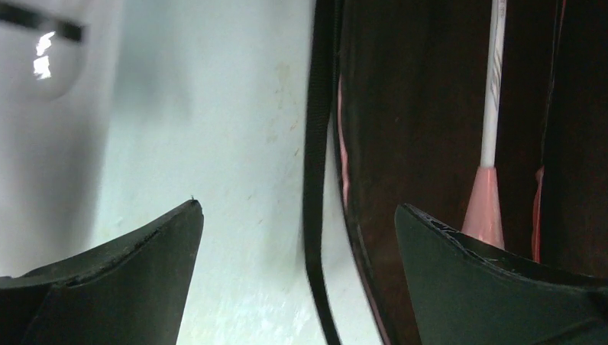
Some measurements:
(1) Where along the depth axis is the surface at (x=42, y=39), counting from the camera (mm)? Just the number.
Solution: 134
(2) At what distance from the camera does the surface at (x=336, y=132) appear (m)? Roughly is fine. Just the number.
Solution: 0.23
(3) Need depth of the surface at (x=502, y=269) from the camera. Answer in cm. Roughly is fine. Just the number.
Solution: 8
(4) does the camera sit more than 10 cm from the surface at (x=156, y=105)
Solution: Yes
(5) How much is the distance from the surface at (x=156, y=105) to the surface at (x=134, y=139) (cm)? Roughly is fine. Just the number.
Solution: 2
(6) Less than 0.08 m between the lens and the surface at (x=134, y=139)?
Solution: No
